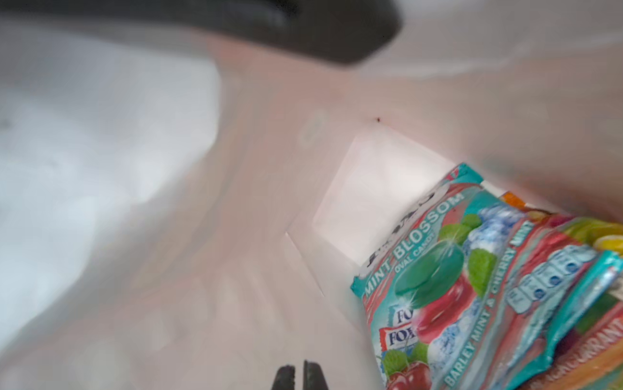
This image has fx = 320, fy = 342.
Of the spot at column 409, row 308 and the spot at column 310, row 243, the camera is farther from the spot at column 310, row 243.
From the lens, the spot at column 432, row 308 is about 206 mm away.
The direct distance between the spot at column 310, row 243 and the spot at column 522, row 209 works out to 167 mm.
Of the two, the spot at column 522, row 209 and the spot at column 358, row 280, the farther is the spot at column 358, row 280.
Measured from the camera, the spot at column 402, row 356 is 210 mm away.
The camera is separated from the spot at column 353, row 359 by 249 mm.
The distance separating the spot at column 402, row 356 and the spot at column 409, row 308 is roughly 28 mm.
